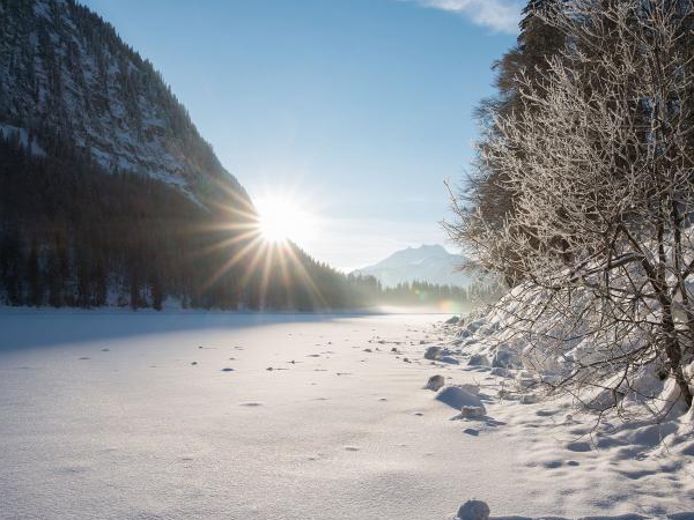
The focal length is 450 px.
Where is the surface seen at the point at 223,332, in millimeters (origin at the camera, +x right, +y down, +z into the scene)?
(-6914, 4070, 25247)

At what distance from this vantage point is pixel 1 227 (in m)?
74.2

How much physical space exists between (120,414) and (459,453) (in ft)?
12.9

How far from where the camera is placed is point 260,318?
5509 cm

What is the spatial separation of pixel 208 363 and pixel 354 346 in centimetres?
741

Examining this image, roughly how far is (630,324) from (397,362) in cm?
782

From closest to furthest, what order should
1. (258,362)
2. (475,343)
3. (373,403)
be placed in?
1. (373,403)
2. (258,362)
3. (475,343)

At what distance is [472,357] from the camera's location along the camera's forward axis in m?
10.8

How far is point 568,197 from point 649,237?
3.15 feet

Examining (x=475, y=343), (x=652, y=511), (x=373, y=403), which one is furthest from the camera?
(x=475, y=343)

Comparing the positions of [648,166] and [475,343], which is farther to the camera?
[475,343]

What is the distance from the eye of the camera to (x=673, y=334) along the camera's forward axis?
365 cm

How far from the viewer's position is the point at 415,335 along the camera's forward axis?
24.8m

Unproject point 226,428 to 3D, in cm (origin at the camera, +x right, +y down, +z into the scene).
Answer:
(-129, 181, 482)

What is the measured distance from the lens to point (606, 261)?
3.79m

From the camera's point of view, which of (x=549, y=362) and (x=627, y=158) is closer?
(x=627, y=158)

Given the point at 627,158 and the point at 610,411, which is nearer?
the point at 627,158

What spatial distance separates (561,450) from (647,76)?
136 inches

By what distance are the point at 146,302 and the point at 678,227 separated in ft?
276

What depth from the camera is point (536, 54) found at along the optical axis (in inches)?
640

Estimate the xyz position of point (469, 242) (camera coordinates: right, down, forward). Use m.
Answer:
(1.36, -0.20, 4.98)

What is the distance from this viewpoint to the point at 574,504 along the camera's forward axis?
2955mm

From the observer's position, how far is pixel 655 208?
3862 millimetres
